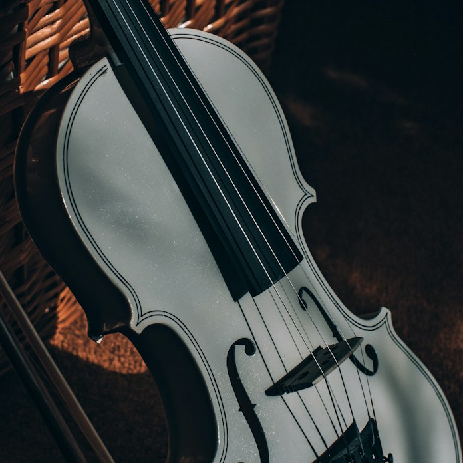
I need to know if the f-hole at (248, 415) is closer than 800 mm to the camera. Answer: Yes.
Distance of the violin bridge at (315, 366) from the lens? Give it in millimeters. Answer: 695
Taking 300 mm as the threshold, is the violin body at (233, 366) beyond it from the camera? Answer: Yes.
